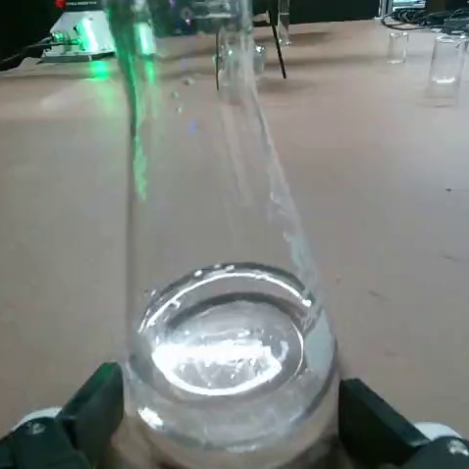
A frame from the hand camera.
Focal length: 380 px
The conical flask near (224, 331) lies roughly 1.6 centimeters from the fingertips.
